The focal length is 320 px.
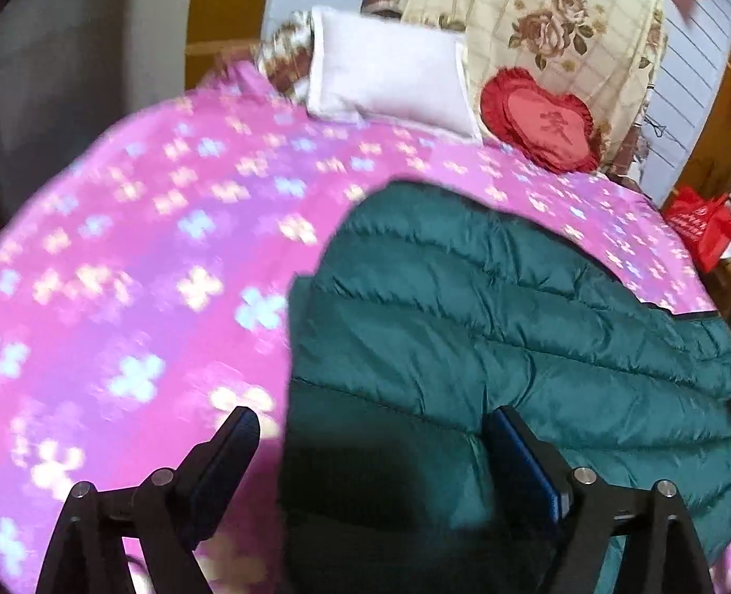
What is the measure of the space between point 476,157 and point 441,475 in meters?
0.624

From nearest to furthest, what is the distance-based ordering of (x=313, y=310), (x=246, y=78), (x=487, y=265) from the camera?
1. (x=313, y=310)
2. (x=487, y=265)
3. (x=246, y=78)

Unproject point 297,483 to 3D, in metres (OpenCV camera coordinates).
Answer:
(-0.021, 0.057, 0.086)

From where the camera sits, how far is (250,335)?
0.213 meters

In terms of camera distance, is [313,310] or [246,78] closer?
[313,310]

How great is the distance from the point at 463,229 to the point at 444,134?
0.614 m

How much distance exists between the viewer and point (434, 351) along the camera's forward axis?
11.9 centimetres

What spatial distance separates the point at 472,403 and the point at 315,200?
29.3cm

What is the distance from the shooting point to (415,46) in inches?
24.11

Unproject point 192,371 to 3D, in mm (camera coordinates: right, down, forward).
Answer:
(-113, 46, 185)

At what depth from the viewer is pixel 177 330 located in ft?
0.665

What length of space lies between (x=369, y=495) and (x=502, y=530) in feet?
0.161

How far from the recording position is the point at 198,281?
238 millimetres

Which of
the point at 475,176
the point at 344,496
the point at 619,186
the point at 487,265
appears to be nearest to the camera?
the point at 344,496

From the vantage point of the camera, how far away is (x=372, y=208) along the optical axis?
0.552 feet

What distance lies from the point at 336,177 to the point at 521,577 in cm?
41.7

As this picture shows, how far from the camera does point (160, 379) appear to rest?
175mm

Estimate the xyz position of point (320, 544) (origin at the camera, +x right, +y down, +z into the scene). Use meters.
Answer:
(-0.014, 0.072, 0.074)

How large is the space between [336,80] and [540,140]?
0.615 meters

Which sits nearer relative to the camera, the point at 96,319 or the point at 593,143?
the point at 96,319

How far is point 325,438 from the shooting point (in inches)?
3.77

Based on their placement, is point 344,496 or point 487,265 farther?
point 487,265

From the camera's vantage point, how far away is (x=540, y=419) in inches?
4.33
